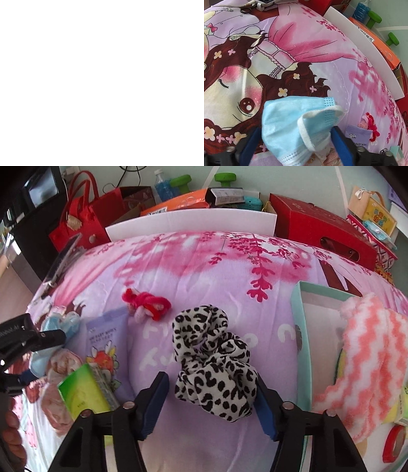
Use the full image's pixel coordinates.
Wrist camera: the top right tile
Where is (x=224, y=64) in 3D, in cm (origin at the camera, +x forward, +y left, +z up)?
(10.8, 10.2, 2.8)

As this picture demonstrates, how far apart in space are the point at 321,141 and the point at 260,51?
135 millimetres

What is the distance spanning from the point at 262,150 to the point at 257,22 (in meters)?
0.20

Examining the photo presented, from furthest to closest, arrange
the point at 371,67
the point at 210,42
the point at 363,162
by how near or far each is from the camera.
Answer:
the point at 371,67
the point at 210,42
the point at 363,162

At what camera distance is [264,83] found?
0.12 metres

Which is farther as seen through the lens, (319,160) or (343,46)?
(343,46)

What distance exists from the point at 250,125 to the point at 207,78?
3.22 inches

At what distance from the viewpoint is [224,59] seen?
0.11 metres

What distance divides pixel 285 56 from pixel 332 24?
0.23 meters

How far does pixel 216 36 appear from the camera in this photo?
0.358 ft

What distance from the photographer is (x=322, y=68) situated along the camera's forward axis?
6.84 inches

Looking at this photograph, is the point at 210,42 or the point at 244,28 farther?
the point at 244,28

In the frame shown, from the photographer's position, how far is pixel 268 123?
0.08m

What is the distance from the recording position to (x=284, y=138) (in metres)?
0.07

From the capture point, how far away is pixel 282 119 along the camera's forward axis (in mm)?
79

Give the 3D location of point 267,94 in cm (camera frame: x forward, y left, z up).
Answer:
(12.1, 4.5, -1.2)

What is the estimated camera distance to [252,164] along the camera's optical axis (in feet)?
0.27

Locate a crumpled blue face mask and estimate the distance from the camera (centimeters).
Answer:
(295,128), 7.5 centimeters
